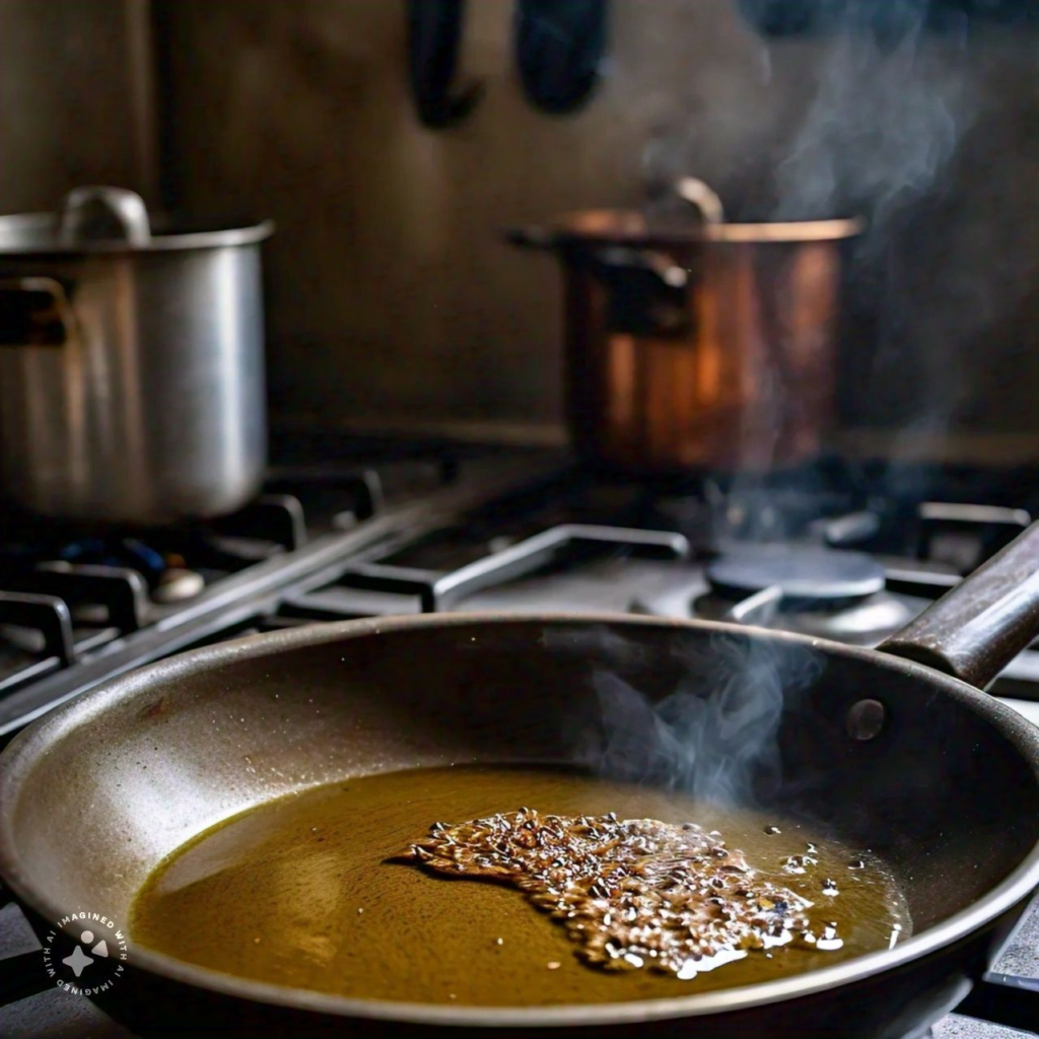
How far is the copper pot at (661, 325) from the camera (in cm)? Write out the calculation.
Edge pixels: (508, 233), (858, 230)
Real size ≈ 29.5 cm
Apparent size = √((858 - 508)² + (233 - 230)²) = 350 px
Focal length ≈ 1380 px
Depth = focal length × real size / apparent size = 1380 × 29.5 / 350 = 116.3 cm
